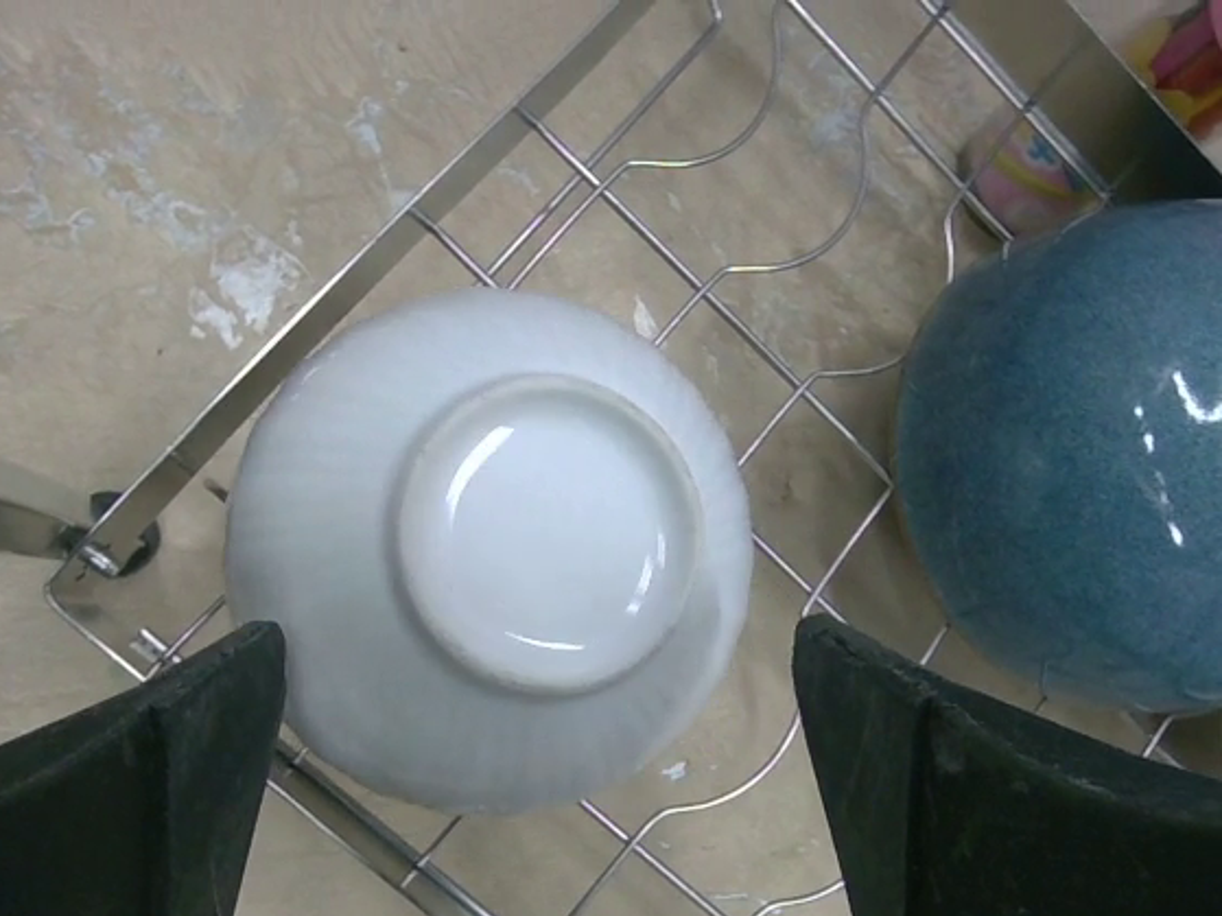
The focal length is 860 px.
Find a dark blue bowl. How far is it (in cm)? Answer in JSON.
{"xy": [1059, 414], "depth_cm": 19.5}
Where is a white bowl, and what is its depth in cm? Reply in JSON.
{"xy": [490, 525], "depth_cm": 12.0}
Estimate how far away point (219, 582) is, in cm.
24.3
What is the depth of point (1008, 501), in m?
0.205
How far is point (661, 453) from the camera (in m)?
0.123
